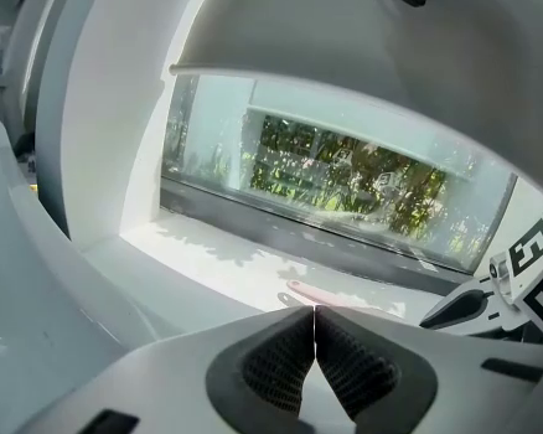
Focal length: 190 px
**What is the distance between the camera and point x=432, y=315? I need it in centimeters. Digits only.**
17

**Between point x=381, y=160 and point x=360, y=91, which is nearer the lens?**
point x=360, y=91

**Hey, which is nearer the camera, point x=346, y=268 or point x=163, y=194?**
point x=346, y=268

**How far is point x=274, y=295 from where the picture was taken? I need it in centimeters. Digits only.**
29

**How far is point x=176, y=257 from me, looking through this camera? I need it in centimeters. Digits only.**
33

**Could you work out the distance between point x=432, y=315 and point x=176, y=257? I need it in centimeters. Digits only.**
41

